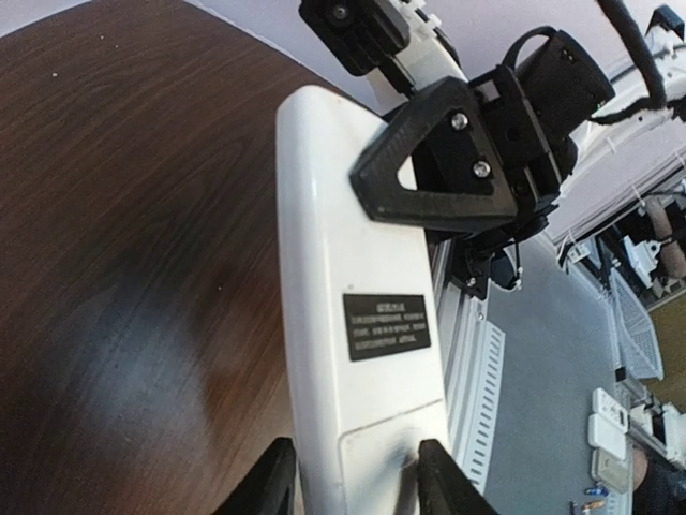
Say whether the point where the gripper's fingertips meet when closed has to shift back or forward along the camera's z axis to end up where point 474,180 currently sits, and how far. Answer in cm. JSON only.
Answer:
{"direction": "forward", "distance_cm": 4.1}

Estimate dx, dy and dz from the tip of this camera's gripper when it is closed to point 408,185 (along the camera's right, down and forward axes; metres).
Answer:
(0.017, -0.079, 0.019)

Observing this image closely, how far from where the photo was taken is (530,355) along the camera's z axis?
462mm

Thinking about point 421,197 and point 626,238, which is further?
point 626,238

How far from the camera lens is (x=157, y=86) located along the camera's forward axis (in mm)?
367

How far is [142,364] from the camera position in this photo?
9.16 inches

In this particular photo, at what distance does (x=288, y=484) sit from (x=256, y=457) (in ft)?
0.620

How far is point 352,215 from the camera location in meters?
0.094

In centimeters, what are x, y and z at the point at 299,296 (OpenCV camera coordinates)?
(-1.2, 0.7, 8.3)

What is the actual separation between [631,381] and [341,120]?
0.823 meters

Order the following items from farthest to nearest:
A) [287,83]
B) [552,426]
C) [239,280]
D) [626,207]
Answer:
[626,207] → [287,83] → [552,426] → [239,280]

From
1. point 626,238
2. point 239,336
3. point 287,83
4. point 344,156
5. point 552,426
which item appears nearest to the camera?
point 344,156

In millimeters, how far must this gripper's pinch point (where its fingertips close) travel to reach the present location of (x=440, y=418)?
28

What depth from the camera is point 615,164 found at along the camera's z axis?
0.531 meters

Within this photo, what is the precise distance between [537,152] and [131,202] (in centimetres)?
32.1

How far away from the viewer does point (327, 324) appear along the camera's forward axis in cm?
8.1

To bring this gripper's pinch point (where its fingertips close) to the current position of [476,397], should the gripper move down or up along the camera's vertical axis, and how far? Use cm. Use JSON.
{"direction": "down", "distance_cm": 9.4}

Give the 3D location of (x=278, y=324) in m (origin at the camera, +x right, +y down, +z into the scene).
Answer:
(-0.065, 0.049, 0.307)

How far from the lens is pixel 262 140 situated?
0.410 meters

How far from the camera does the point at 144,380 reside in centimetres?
22.8

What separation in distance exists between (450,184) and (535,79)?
115 mm

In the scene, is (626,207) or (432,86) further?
(626,207)

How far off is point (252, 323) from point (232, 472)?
4.89 inches

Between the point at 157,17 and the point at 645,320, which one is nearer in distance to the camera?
the point at 157,17

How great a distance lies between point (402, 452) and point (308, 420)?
0.096 ft

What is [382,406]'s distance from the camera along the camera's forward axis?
0.285 ft

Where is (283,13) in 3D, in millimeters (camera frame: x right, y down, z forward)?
(-125, -461, 535)
